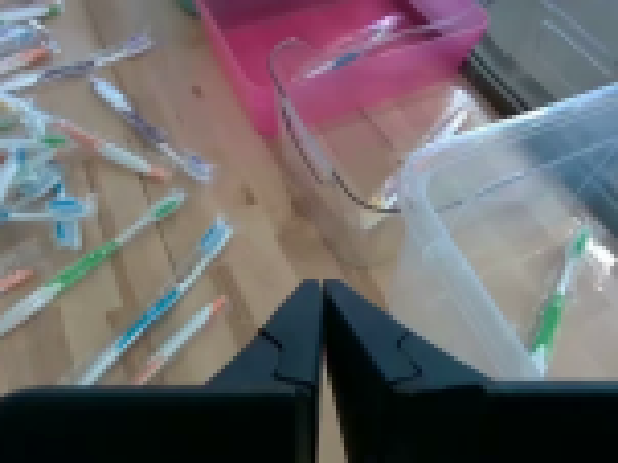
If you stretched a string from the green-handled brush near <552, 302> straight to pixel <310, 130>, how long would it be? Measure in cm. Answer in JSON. {"value_cm": 25.7}
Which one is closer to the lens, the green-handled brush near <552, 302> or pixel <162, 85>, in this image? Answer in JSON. {"value": "green-handled brush near <552, 302>"}
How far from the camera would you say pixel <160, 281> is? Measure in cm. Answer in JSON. {"value_cm": 32.7}
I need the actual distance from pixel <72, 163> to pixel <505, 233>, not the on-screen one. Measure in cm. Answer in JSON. {"value_cm": 39.3}
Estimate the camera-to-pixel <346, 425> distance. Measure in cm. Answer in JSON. {"value_cm": 8.5}
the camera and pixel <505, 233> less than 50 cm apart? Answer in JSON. {"value": true}
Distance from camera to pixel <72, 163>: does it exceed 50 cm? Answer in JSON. {"value": false}
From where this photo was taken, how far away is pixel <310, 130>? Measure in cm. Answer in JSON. {"value_cm": 41.3}
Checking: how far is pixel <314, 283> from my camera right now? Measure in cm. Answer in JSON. {"value_cm": 10.1}
